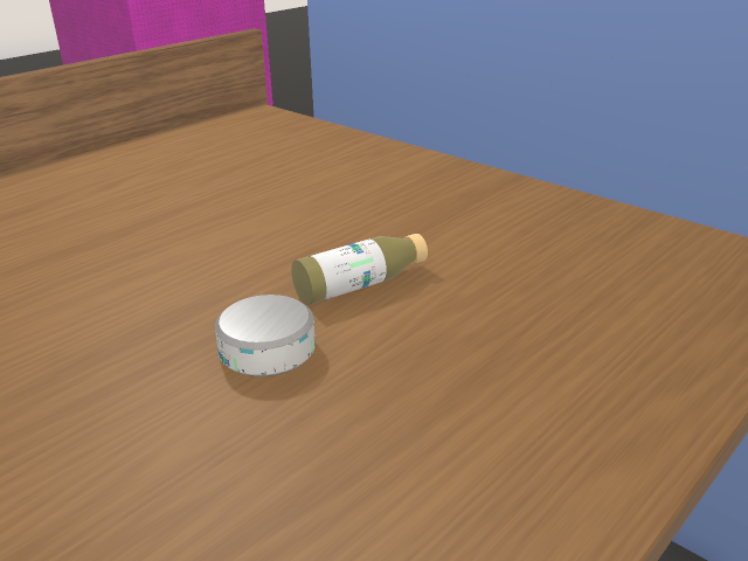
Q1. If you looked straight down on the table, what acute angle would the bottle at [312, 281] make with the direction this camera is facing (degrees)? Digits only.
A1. 59

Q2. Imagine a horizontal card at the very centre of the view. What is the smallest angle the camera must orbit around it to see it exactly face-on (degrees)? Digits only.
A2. 61

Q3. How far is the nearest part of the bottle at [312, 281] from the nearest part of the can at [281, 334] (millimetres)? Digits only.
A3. 30

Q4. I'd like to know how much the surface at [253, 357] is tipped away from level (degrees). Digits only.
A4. 90

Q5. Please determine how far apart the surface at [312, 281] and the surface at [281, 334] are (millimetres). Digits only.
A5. 95

